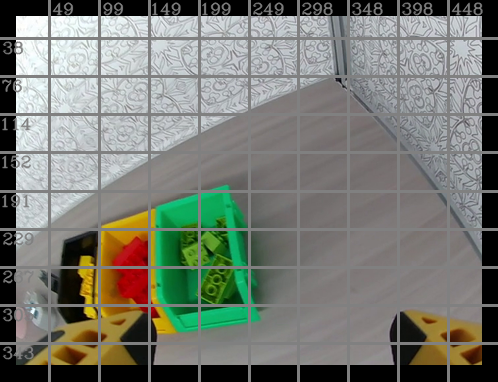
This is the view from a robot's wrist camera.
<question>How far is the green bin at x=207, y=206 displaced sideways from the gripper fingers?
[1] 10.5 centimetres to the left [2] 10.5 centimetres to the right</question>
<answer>[1] 10.5 centimetres to the left</answer>
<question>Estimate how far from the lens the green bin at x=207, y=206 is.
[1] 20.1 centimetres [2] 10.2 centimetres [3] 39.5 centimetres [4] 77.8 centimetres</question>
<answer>[3] 39.5 centimetres</answer>
